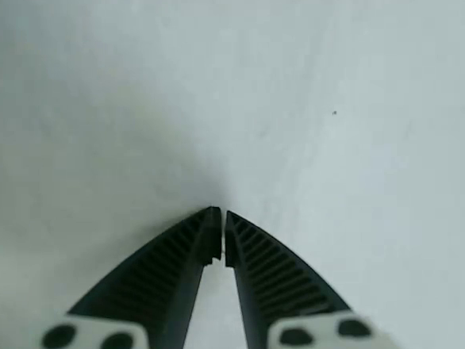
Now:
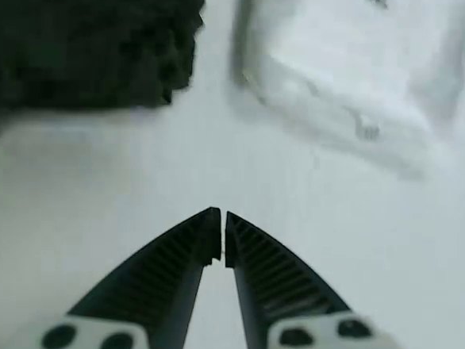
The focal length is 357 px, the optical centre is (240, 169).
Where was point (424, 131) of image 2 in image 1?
out of view
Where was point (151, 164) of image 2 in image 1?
out of view
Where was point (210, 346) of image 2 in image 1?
hidden
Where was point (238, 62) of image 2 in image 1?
out of view
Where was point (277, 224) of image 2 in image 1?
[324, 50]
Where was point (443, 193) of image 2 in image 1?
out of view
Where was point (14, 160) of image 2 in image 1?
out of view
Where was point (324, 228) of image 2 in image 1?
[405, 68]
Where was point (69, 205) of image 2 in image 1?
out of view
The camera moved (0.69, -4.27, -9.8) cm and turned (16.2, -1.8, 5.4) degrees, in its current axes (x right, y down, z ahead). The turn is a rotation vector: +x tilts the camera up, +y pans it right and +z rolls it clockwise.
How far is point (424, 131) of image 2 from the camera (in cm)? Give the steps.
In image 1: out of view, so can't triangulate
Depth by eye ~ 22.0 cm
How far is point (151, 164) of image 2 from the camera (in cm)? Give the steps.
In image 1: out of view, so can't triangulate
Depth by eye ~ 21.5 cm
